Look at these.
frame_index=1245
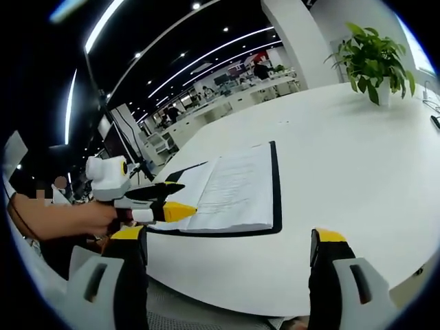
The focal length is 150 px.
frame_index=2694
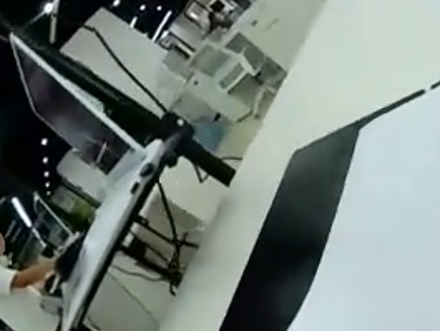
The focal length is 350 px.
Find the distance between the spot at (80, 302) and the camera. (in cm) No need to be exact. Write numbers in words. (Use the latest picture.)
Thirty-seven centimetres.
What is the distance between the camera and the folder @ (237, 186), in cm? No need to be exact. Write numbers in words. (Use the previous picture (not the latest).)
Thirty-four centimetres.
